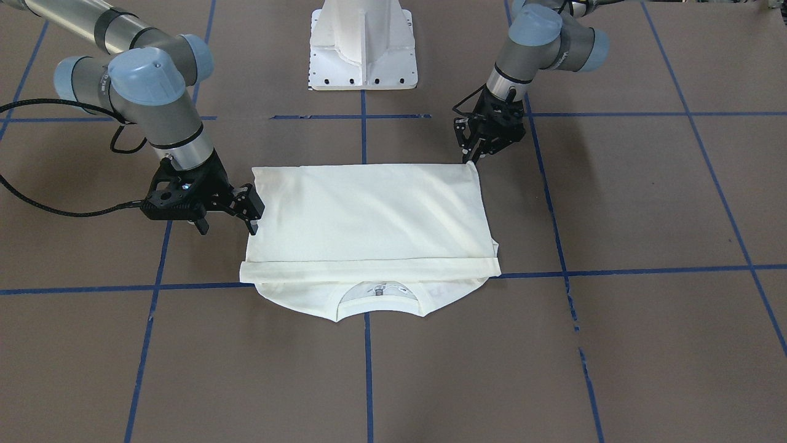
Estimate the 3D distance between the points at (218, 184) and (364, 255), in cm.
31.3
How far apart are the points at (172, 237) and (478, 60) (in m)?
0.83
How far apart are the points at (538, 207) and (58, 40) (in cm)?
123.4
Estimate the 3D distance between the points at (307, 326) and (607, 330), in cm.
56.9
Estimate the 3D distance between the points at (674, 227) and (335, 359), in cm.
76.5
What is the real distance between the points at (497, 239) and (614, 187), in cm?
31.2
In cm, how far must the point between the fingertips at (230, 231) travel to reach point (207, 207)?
7.4
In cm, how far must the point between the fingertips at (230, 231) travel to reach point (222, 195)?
10.1
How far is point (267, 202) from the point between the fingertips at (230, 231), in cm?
12.8
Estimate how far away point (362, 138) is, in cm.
96.9
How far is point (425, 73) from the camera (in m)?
1.06
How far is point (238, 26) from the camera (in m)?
1.10
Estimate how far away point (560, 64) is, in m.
0.75
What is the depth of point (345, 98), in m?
1.02
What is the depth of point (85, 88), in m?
0.55
